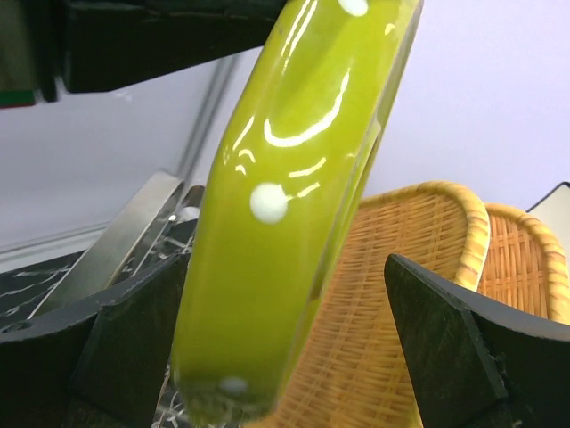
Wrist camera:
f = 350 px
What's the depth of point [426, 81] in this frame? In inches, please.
About 19 inches.
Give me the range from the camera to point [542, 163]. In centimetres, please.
Its depth is about 43 centimetres.
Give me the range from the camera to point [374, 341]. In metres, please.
0.21 metres.
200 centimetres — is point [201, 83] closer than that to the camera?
Yes
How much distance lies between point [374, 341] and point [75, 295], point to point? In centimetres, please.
Estimated: 16 centimetres.
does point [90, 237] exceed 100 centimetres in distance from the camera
No
